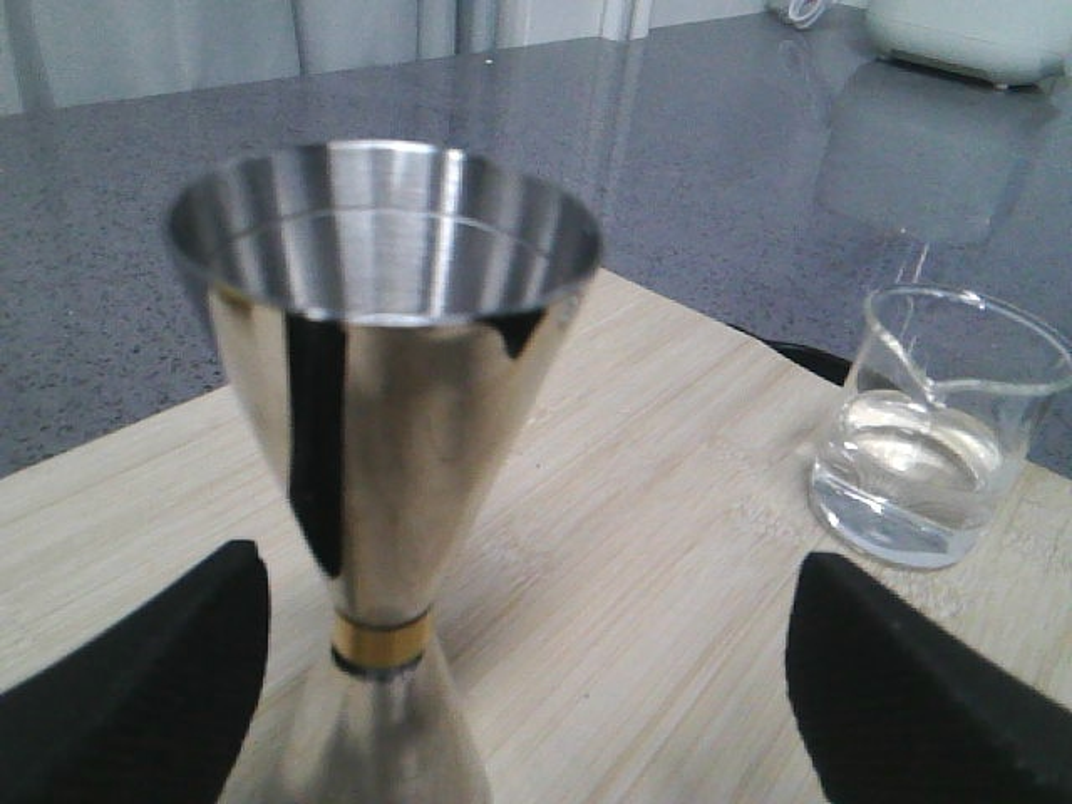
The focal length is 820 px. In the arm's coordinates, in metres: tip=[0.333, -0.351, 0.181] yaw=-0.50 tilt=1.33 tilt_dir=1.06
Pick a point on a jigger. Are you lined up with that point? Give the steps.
Jigger: at (392, 285)
Going straight down, the gripper lands at: (534, 603)
Error right in the picture ~ -0.023 m
Error up in the picture ~ 0.025 m
Picture right, in the arm's axes = (cos(yaw), sin(yaw)) = (cos(-0.50), sin(-0.50)) = (0.878, -0.479)
Picture up, in the arm's axes = (-sin(yaw), cos(yaw)) = (0.479, 0.878)
Move = error right * picture right + error up * picture up = -0.023 * (0.878, -0.479) + 0.025 * (0.479, 0.878) = (-0.008, 0.033) m
Goal = tip + move = (0.333, -0.351) + (-0.008, 0.033) = (0.325, -0.318) m
Distance to move = sqrt((-0.008)**2 + 0.033**2) = 0.034 m
Lined up (within 0.02 m)? 0.034 >= 0.02, so no
